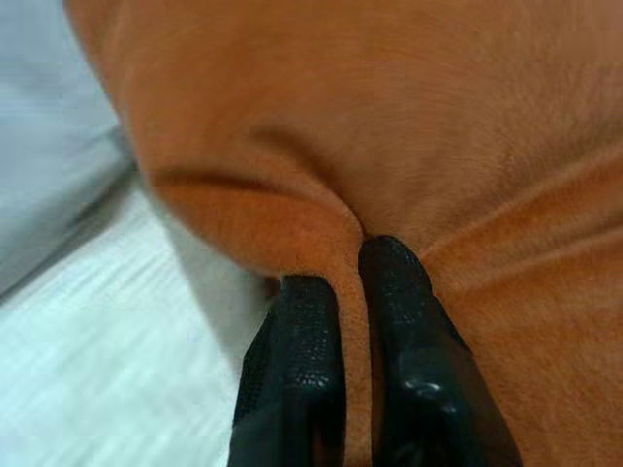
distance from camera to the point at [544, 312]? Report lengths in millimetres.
I'd say 89 millimetres.
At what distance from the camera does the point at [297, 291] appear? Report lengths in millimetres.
About 69 millimetres.
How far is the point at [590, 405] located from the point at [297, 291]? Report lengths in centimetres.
About 6.4 centimetres.
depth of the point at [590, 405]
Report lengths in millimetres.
It's roughly 79 millimetres from the lens.
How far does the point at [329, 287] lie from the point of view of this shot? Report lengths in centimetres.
7.1 centimetres or so.
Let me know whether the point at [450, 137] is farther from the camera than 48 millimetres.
Yes.
